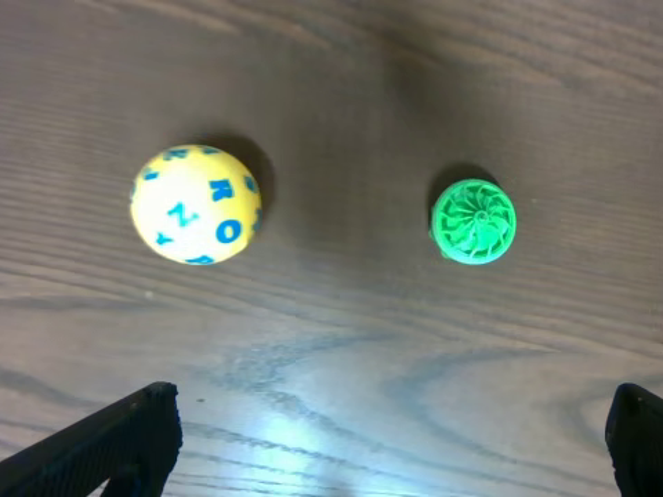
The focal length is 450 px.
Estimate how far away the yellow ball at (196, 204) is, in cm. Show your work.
Real size ≈ 6.1 cm
Opposite edges: (196, 145), (196, 264)
Apparent size = 264 − 145 = 119 px
Depth = focal length × real size / apparent size = 450 × 6.1 / 119 = 23.1 cm
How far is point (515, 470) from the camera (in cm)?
29.0
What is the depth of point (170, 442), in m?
0.092
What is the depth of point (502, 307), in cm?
29.5
